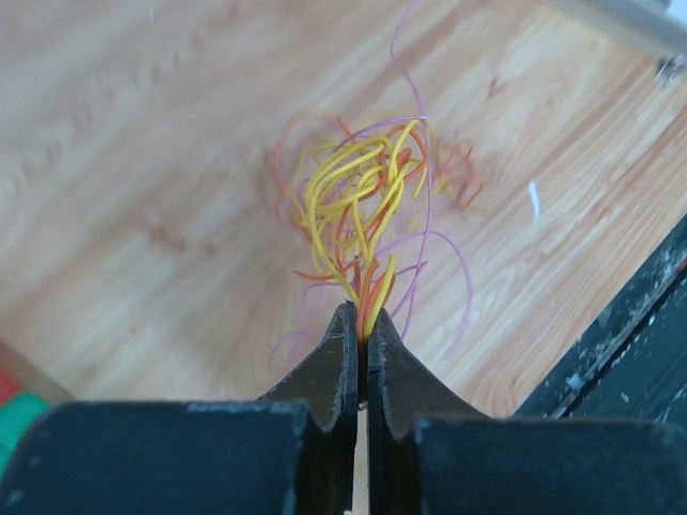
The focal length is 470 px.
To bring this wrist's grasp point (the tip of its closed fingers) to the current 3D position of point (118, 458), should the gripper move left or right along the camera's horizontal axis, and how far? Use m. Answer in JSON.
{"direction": "left", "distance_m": 0.022}

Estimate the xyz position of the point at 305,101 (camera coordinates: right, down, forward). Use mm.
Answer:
(-28, -118, 354)

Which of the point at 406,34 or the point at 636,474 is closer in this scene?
the point at 636,474

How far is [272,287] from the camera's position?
34.3 centimetres

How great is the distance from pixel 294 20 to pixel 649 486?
38.5 cm

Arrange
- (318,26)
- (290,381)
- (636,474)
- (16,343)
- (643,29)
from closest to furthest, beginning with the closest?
(636,474)
(290,381)
(16,343)
(318,26)
(643,29)

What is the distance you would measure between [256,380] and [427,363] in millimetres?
130

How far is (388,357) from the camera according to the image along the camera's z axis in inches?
3.89

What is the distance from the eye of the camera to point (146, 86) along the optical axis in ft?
1.103

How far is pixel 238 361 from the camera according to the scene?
1.103 ft

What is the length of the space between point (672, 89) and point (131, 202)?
471 mm

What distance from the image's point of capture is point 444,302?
363mm

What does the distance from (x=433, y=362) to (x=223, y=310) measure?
0.535 feet

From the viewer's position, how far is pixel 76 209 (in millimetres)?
325

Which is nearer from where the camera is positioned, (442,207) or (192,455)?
(192,455)

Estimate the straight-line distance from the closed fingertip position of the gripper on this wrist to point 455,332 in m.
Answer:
0.233

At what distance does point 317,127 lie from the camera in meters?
0.354

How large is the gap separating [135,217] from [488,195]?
26.8 cm

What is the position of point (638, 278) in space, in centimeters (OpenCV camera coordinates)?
(26.1, 1.8, 39.4)

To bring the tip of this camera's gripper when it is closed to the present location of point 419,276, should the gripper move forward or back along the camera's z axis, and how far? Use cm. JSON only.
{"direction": "forward", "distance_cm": 21.2}

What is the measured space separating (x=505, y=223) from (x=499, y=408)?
0.150 m

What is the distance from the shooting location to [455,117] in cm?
37.3

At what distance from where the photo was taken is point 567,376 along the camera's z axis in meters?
0.381

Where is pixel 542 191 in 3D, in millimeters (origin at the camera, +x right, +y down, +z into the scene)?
(168, -56, 382)

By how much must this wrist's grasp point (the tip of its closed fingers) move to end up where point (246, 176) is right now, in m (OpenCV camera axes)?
(-0.077, -0.078, 0.195)

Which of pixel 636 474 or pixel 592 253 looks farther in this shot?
pixel 592 253

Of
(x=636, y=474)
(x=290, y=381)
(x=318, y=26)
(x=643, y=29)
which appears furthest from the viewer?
(x=643, y=29)
